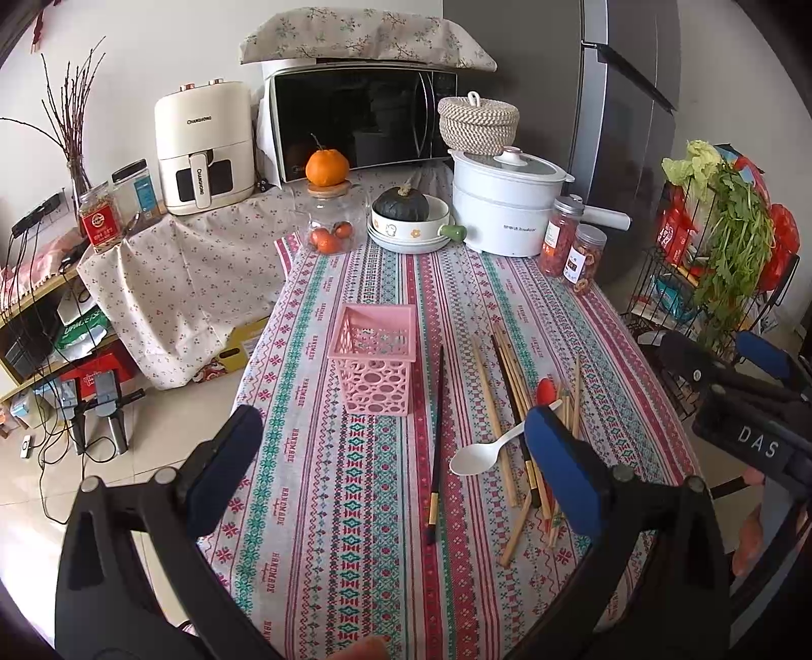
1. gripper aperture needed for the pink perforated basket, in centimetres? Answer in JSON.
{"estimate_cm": 7.1}
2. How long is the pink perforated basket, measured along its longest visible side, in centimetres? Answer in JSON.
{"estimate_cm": 11.5}
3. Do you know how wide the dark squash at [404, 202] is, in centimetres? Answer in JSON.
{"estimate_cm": 10.0}
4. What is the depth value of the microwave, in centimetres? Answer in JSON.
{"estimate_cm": 56.6}
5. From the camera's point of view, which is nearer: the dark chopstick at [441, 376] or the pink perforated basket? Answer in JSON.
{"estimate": "pink perforated basket"}
